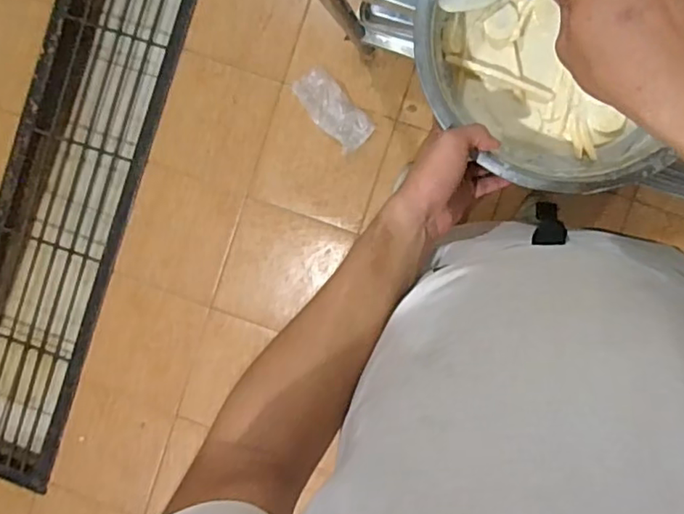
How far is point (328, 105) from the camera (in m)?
1.406
